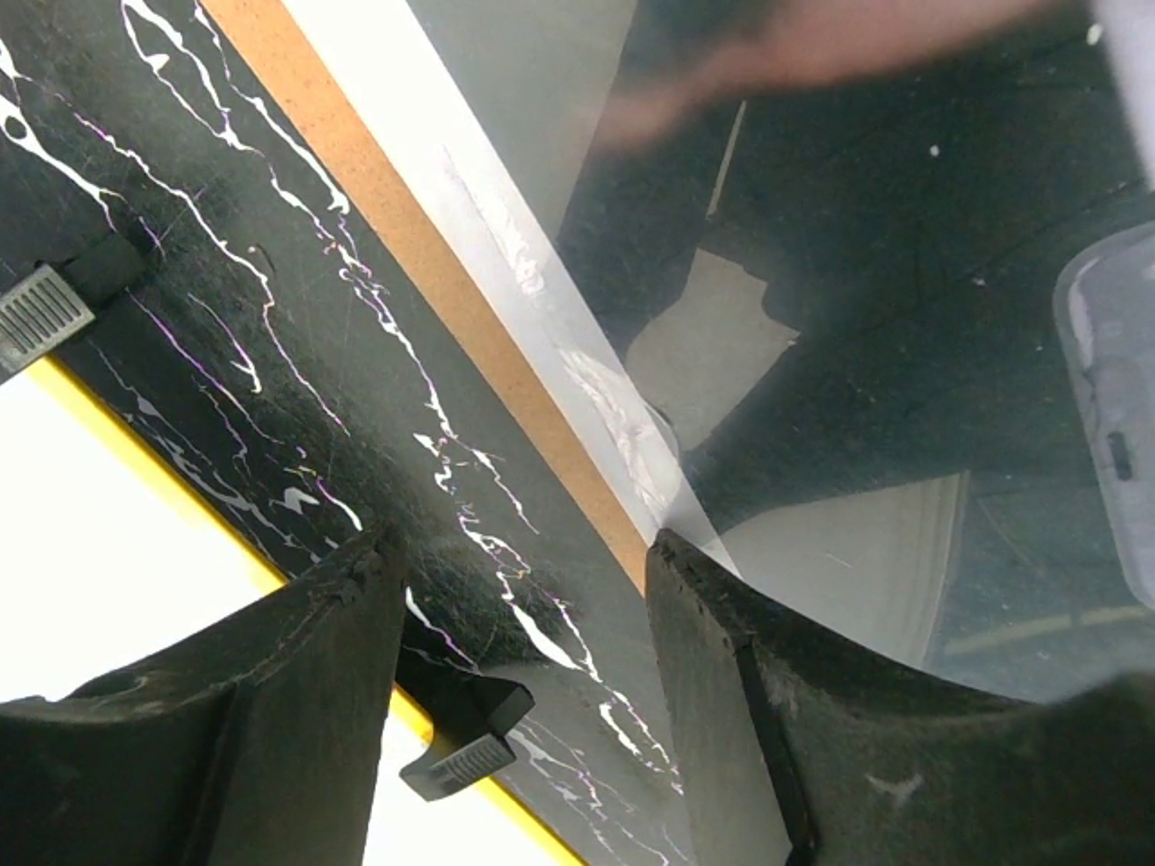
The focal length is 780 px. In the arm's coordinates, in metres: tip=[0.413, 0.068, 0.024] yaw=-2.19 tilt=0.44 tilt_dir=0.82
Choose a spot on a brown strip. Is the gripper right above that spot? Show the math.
Brown strip: at (278, 46)
Spot straight below the gripper: (550, 491)
Error right in the picture ≈ -0.042 m
Error up in the picture ≈ 0.079 m
Picture right, in the arm's axes = (cos(yaw), sin(yaw)) = (cos(-2.19), sin(-2.19)) = (-0.580, -0.814)
Picture up, in the arm's axes = (-sin(yaw), cos(yaw)) = (0.814, -0.580)
Move = error right × picture right + error up × picture up = -0.042 × (-0.580, -0.814) + 0.079 × (0.814, -0.580) = (0.089, -0.012) m
New position = tip + move = (0.413, 0.068) + (0.089, -0.012) = (0.502, 0.056) m
Length of the move = √(0.089² + (-0.012)²) = 0.090 m
Lined up (within 0.02 m)? 0.090 ≥ 0.02, so no
